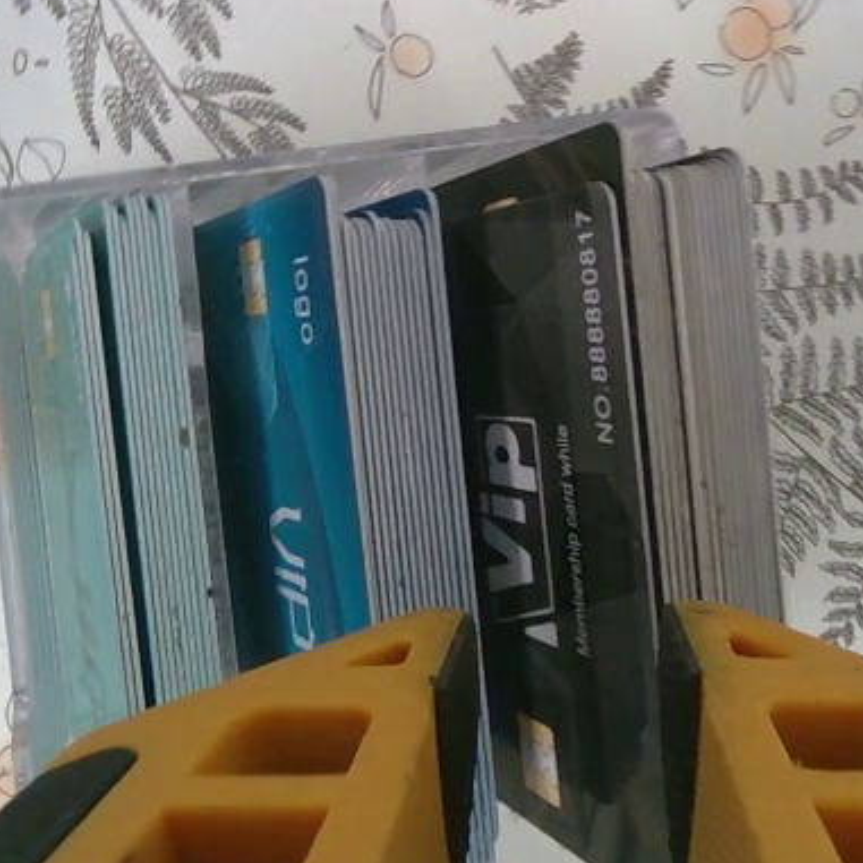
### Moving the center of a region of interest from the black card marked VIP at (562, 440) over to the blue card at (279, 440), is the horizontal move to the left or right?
left

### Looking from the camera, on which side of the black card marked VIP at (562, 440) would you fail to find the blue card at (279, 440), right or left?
right

